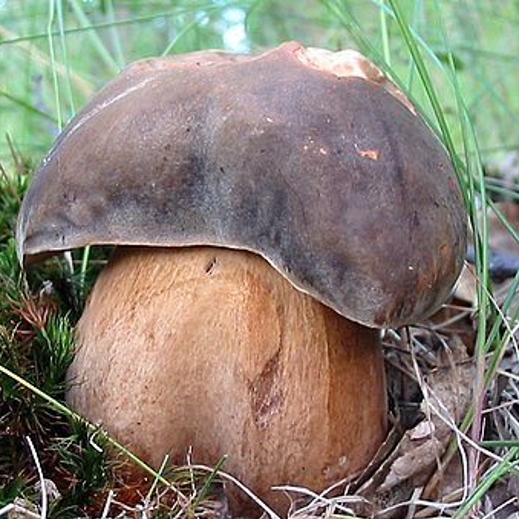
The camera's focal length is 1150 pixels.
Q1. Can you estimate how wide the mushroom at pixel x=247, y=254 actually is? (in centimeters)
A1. roughly 9.8 centimeters

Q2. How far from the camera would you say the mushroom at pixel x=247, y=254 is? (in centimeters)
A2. roughly 26.3 centimeters

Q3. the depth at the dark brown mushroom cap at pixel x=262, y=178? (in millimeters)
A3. roughly 244 millimeters

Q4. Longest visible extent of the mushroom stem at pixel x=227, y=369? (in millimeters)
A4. roughly 74 millimeters

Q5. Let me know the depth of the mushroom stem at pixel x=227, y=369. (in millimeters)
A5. roughly 263 millimeters

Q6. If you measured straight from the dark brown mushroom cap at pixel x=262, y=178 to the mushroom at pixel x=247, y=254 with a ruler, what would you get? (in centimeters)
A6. roughly 2.4 centimeters

